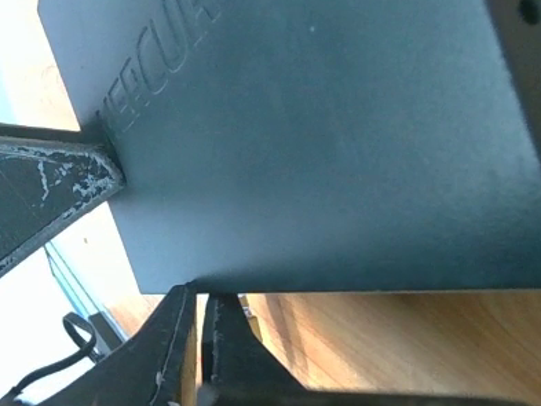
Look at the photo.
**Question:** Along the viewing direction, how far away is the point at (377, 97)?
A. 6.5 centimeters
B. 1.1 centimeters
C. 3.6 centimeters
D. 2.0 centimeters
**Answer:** A

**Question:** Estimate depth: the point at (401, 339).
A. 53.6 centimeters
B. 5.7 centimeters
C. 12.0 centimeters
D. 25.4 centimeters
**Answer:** C

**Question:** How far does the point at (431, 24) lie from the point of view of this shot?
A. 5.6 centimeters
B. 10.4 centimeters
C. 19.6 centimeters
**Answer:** A

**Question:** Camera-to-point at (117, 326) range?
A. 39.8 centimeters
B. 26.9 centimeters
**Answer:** A

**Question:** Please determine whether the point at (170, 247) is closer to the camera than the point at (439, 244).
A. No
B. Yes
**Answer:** A

